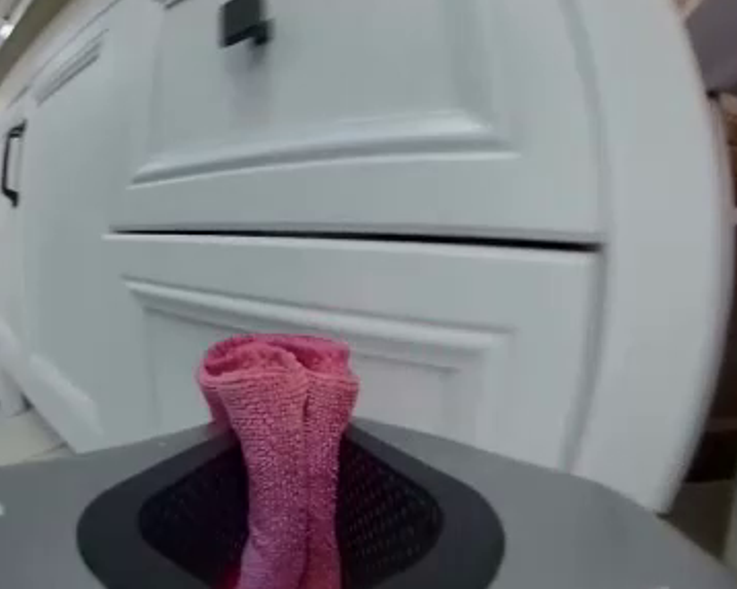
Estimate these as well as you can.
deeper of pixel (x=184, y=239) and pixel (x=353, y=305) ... pixel (x=184, y=239)
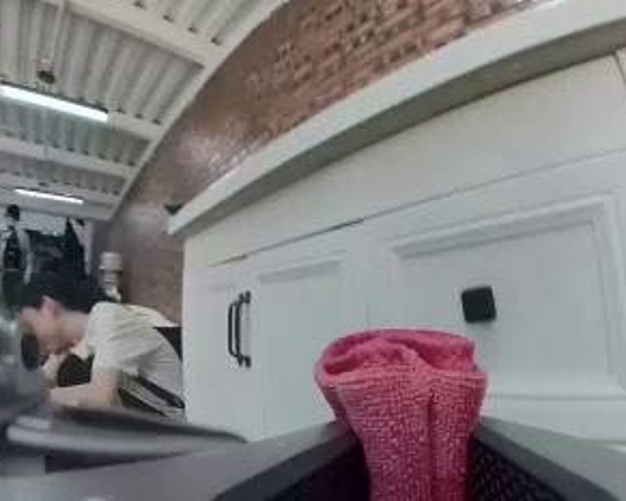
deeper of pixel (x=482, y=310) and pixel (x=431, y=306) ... pixel (x=431, y=306)
